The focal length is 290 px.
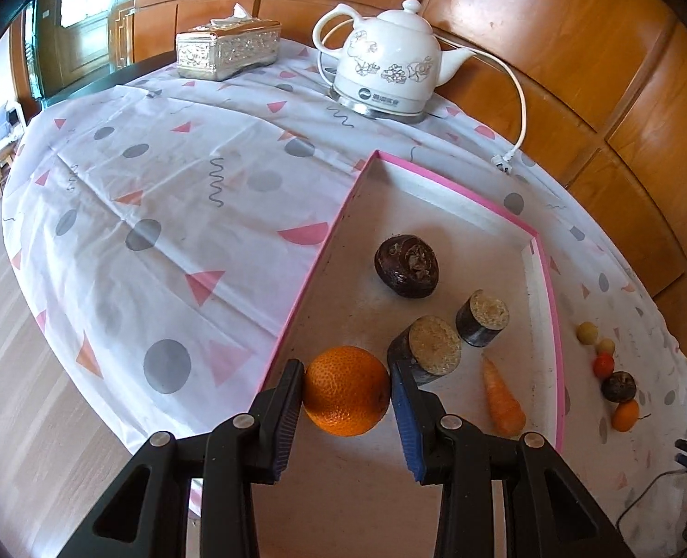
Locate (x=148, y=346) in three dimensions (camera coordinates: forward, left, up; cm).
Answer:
(12.9, 11.0, -3.7)

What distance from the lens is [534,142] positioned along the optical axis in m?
0.373

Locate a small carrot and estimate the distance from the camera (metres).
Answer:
(503,398), 0.144 metres

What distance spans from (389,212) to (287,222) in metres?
0.085

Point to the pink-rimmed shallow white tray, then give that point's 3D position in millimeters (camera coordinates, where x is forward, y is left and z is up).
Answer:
(464, 197), at (243, -113, 78)

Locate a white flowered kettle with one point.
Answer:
(387,70)

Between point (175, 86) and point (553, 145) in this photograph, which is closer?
point (175, 86)

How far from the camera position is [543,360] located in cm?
17.1

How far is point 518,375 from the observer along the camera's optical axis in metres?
0.173

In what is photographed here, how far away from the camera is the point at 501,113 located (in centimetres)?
37.3

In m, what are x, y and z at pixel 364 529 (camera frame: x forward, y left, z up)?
(0.102, -0.010, -0.126)

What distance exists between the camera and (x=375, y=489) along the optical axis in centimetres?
11.5

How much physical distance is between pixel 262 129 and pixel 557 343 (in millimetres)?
334

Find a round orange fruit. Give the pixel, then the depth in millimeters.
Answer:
[346, 390], 98 millimeters

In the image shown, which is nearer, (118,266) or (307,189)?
(118,266)

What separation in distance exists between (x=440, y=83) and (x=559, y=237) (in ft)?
0.908

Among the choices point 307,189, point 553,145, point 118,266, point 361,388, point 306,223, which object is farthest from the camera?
point 553,145

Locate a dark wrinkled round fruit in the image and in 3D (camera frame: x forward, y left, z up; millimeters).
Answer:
[406,266], at (171, -38, 8)

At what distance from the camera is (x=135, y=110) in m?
0.264

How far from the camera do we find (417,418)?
2.95 inches

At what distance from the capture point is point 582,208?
0.370m

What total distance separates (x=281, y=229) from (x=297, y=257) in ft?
0.089
